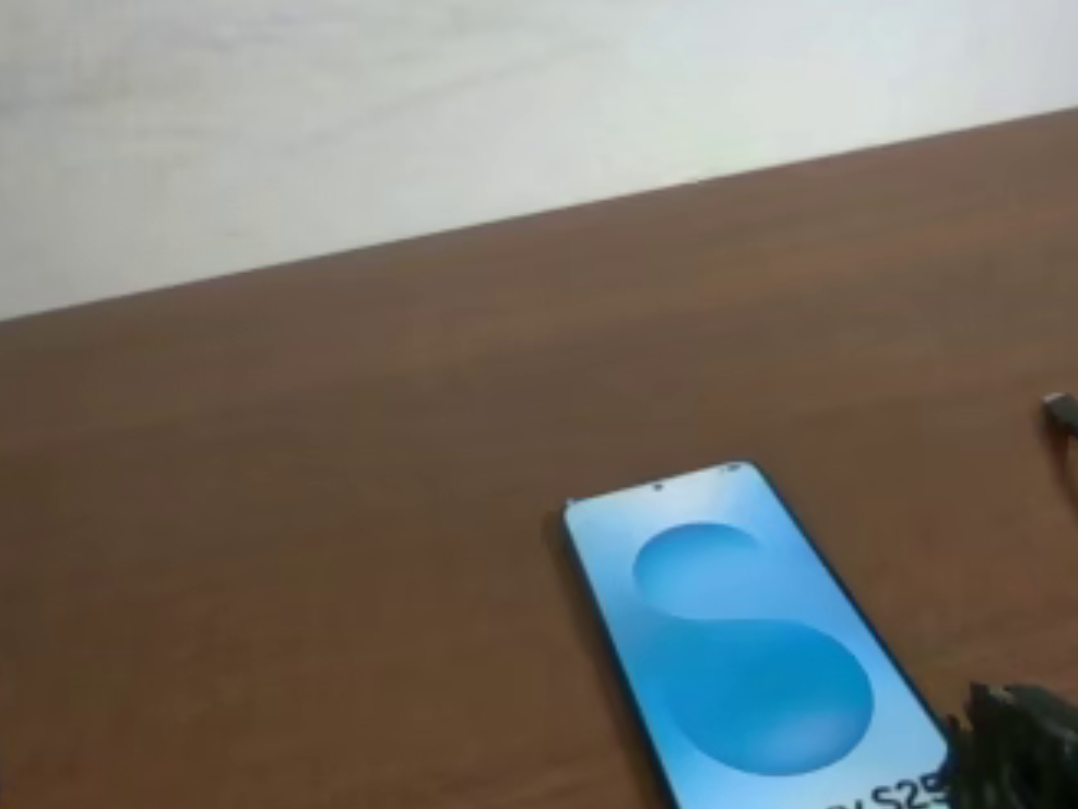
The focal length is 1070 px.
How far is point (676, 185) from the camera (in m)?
0.642
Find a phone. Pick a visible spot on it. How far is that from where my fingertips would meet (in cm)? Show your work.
Where the fingertips would meet: at (479, 733), depth ≈ 9.5 cm
Phone: at (797, 745), depth ≈ 28.3 cm
Ahead = object depth - fingertip depth = 28.3 - 9.5 = 18.8 cm
Right of the fingertips ≈ 8.3 cm
Down from the fingertips ≈ 7.0 cm
Total distance = √(ahead² + right² + down²) = √(18.8² + 8.3² + 7.0²) = 21.7 cm
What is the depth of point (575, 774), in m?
0.294
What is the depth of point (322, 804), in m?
0.297
